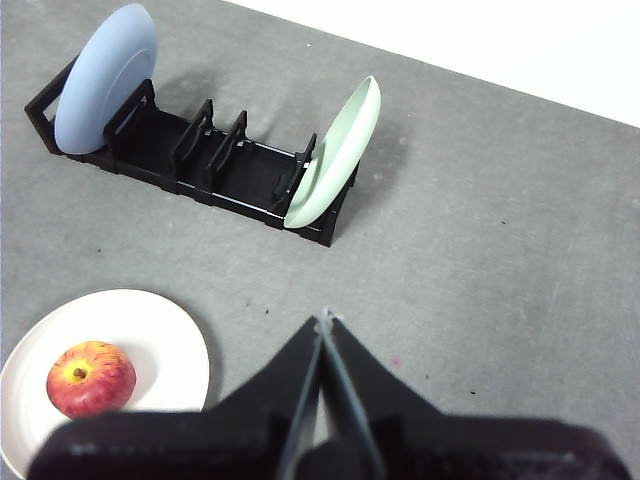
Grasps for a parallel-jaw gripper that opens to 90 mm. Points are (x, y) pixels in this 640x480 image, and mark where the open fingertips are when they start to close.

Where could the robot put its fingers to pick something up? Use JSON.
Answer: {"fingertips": [[57, 422], [128, 343]]}

